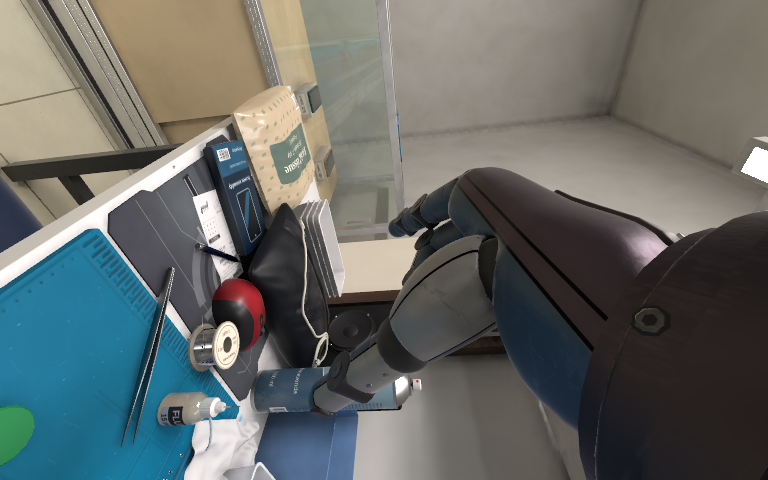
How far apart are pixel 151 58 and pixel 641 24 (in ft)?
9.040

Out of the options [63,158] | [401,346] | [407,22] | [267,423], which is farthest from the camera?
[407,22]

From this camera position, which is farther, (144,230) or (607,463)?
(144,230)

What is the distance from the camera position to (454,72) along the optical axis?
2.243 m

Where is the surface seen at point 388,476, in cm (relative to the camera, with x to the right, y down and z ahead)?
(1.0, 50.9, 66.2)

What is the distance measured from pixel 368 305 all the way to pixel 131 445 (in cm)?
50.2

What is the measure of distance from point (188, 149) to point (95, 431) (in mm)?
278

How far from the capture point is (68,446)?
8.20 inches

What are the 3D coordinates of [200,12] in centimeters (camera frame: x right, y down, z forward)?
(-51.8, -64.2, 86.9)

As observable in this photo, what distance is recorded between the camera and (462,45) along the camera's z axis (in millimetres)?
2145

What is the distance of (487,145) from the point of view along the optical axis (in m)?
2.167

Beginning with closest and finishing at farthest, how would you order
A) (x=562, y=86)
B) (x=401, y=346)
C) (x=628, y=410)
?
(x=628, y=410) → (x=401, y=346) → (x=562, y=86)

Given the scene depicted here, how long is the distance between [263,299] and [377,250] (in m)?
0.496

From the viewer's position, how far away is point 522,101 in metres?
2.344

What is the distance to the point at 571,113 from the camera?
2386mm

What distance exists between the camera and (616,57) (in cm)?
216.3

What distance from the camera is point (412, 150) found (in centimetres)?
225.8

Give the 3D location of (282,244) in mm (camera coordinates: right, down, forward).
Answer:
(-149, 7, 450)

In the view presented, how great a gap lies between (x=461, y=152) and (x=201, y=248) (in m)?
2.012

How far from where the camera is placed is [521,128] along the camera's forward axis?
2.375 metres

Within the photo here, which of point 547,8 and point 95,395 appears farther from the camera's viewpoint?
point 547,8

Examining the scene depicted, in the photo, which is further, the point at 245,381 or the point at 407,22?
the point at 407,22

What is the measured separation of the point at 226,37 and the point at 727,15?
225.7 centimetres
